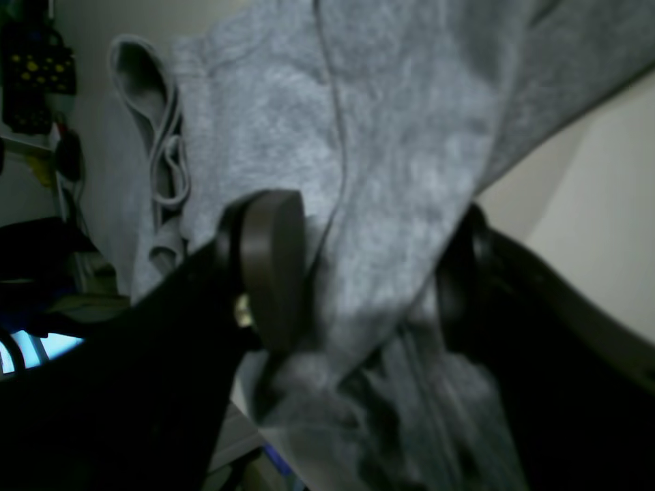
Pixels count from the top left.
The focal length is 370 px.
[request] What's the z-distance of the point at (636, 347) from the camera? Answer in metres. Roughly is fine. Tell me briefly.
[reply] The point at (636, 347) has a depth from the camera of 0.05m.
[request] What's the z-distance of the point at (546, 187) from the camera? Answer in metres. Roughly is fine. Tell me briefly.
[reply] The point at (546, 187) has a depth from the camera of 0.08m.
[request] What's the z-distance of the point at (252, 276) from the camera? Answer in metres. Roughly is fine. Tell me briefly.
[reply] The point at (252, 276) has a depth from the camera of 0.09m.
